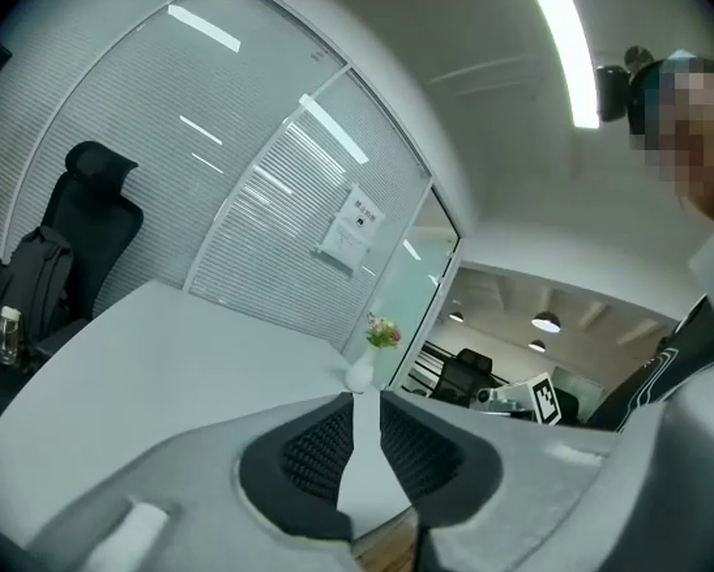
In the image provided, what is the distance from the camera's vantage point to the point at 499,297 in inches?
209.49

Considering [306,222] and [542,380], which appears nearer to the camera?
[542,380]

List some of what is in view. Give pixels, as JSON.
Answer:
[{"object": "ceiling strip light", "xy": [571, 46]}]

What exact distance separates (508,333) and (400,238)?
595.6 centimetres

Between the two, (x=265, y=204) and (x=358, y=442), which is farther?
(x=265, y=204)

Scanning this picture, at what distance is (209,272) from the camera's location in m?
0.86

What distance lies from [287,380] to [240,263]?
2.192 feet

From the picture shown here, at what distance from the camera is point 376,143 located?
1253mm

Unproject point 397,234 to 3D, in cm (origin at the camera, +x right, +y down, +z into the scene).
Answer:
(32.6, -42.5, 156.3)

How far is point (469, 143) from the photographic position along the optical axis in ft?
6.21

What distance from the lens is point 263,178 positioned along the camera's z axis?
91.6cm

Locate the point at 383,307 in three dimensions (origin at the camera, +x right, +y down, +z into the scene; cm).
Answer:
(22.4, 18.5, 167.1)

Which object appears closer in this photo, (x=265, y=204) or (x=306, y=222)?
(x=265, y=204)

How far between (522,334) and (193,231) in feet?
24.14

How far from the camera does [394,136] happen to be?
1328 millimetres

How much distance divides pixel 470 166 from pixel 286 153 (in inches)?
85.89

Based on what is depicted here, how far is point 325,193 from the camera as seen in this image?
1.14 meters

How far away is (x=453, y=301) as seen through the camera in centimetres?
621.1
